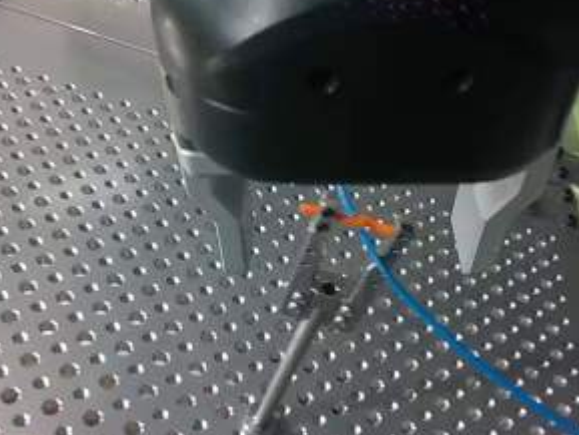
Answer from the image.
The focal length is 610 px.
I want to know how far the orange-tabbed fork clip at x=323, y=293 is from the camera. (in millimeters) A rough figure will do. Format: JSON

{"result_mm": 226}

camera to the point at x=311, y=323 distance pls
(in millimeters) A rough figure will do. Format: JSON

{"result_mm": 240}

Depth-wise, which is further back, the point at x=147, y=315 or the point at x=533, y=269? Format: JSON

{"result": "point at x=533, y=269"}

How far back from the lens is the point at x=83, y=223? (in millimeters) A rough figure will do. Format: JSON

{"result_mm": 372}

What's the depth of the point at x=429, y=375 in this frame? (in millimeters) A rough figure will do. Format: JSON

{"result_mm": 357}

